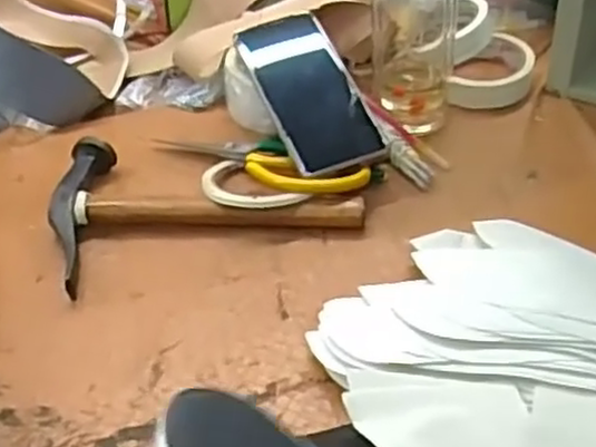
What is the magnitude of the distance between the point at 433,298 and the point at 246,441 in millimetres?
172

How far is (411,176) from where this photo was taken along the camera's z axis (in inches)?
25.01

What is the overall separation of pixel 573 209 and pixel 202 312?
29.1 centimetres

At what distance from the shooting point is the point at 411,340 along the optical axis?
50.0cm

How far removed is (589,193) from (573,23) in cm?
14.8

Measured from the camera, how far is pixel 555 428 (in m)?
0.45

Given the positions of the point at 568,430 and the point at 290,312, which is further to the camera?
the point at 290,312

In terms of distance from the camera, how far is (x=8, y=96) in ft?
2.28

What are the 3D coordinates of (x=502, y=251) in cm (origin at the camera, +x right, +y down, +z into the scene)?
(13.5, 1.8, 52.7)

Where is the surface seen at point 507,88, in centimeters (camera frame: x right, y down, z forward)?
(18.7, -12.0, 70.6)

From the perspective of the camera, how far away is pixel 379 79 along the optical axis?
685mm

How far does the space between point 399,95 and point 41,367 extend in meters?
0.35

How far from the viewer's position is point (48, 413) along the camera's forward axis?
507 mm

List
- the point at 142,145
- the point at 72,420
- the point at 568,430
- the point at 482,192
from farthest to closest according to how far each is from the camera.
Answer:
the point at 142,145 → the point at 482,192 → the point at 72,420 → the point at 568,430

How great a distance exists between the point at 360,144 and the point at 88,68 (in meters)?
0.34

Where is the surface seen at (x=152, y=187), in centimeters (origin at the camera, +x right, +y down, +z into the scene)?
(-11.9, -2.9, 65.8)

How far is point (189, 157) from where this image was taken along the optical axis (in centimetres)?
69.0

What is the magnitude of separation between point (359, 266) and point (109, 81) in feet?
1.21

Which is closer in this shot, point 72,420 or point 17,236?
point 72,420

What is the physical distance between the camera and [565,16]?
26.00 inches

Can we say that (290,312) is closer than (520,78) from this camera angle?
Yes

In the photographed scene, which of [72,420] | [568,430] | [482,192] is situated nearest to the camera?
[568,430]

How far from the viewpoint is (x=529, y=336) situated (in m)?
0.48
